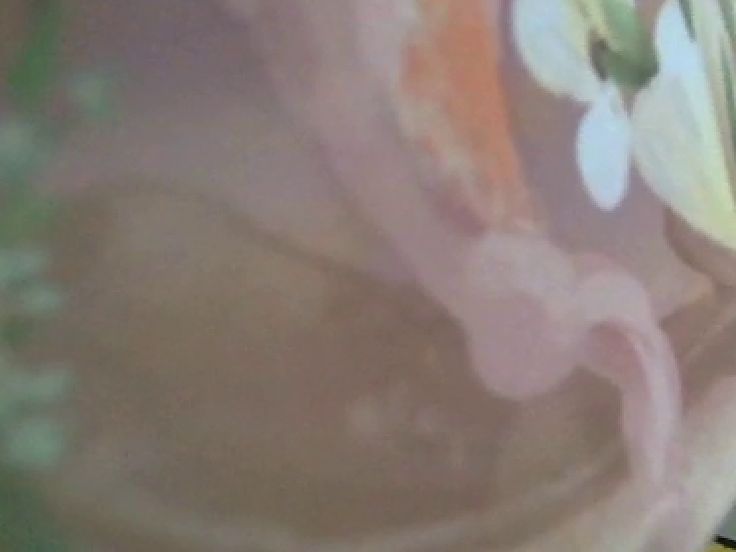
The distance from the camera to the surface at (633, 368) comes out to 6.1 cm.
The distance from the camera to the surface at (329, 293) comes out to 4.8 cm.
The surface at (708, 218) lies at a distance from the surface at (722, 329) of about 1.0 cm.
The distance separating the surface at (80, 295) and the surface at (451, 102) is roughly 2.5 cm.
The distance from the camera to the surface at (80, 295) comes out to 4.2 cm.
